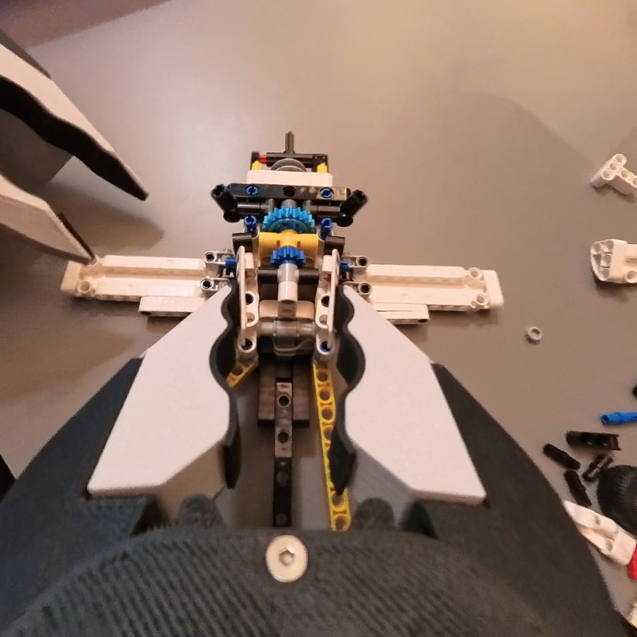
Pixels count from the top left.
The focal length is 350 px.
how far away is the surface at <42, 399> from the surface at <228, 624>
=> 17.6 cm
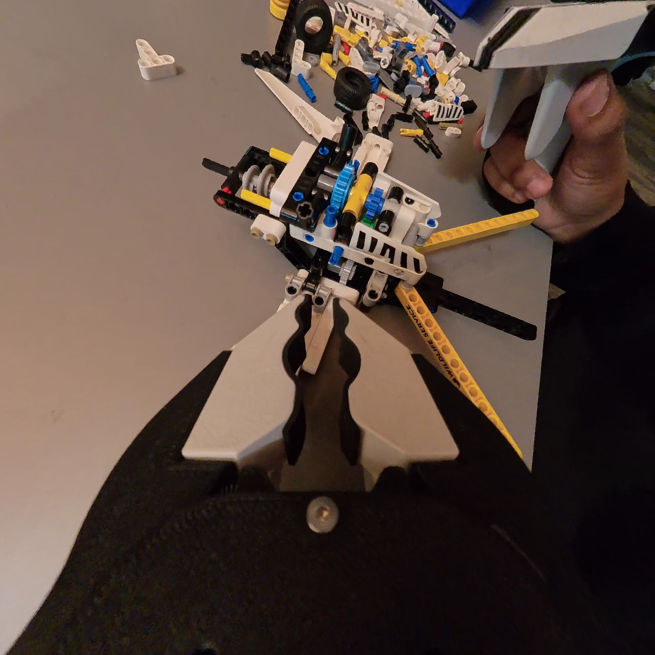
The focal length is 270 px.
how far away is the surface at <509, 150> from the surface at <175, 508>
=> 27.5 cm
